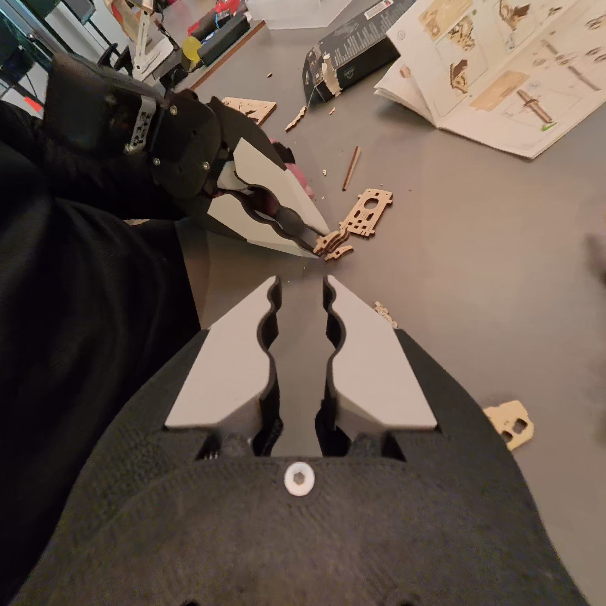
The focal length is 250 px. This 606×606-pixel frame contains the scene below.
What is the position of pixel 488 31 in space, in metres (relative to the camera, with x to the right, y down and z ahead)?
(0.157, -0.230, 0.215)

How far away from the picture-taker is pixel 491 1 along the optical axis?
0.21 m

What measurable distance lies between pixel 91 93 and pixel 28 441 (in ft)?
0.63

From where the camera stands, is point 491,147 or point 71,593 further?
point 491,147

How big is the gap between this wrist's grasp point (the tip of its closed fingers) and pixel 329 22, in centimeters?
51.5

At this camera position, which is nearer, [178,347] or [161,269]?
[178,347]

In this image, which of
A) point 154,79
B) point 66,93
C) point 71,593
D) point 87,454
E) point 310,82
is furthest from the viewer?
point 154,79

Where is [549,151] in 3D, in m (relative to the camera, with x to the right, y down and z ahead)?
(0.180, -0.110, 0.186)

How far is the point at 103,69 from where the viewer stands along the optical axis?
5.20 inches

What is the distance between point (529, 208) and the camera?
0.578ft

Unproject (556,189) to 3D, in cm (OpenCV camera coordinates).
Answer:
(17.3, -7.8, 17.4)

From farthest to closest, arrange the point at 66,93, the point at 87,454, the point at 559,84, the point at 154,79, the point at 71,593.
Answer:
the point at 154,79 → the point at 559,84 → the point at 87,454 → the point at 66,93 → the point at 71,593

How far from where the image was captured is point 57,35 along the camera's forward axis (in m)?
1.16

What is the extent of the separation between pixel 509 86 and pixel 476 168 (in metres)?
0.08

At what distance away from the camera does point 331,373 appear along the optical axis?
77 millimetres

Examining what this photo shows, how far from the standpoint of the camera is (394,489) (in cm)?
4.8

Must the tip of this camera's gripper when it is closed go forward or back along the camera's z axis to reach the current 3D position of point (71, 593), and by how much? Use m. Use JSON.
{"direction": "back", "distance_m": 0.116}

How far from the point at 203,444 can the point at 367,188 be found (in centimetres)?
24.5

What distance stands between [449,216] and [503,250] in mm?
46

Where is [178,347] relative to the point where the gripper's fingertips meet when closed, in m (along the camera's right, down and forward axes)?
(-0.119, 0.058, 0.090)

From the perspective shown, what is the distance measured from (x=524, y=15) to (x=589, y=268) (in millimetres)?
234

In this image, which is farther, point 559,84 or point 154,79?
point 154,79

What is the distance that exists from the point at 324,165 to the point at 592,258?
0.778 feet

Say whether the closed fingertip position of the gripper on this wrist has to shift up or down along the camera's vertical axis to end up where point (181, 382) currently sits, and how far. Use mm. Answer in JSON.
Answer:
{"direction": "down", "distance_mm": 38}

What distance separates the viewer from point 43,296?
0.17 meters

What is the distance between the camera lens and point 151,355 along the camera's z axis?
0.21 m

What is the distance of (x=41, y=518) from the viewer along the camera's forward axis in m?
0.15
